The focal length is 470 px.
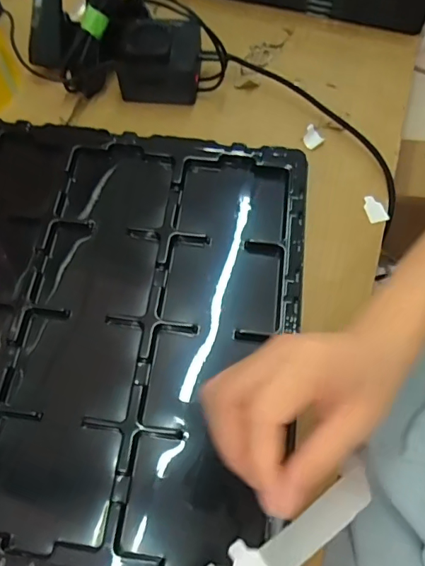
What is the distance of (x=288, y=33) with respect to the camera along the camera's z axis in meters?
0.544

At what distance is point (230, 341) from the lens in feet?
1.243

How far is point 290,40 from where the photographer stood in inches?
21.16

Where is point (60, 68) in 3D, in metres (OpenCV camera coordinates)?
(-0.164, -0.231, 0.507)

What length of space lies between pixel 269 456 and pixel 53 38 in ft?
1.584

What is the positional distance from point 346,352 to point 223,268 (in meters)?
0.174

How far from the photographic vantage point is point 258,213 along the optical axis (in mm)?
426

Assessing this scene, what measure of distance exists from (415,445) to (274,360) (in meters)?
0.235

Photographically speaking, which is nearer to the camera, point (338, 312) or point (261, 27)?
point (338, 312)

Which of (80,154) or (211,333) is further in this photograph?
(80,154)

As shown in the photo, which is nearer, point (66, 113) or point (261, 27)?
point (66, 113)

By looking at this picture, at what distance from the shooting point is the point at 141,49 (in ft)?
1.475

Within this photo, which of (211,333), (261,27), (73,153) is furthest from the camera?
(261,27)

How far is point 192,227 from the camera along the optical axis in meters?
0.421

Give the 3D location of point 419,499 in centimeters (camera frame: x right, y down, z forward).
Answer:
(17.2, 18.1, 39.8)

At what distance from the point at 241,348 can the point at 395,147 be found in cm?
25.1

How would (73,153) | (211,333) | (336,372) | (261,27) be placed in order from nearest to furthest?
(336,372), (211,333), (73,153), (261,27)

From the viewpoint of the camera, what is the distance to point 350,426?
9.83 inches

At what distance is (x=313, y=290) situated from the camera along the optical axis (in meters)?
0.395

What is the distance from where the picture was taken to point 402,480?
1.332 ft

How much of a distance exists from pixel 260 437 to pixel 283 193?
0.842ft

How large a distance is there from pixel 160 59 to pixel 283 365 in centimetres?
33.9

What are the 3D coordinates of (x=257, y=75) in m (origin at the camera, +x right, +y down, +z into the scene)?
(0.047, -0.217, 0.497)
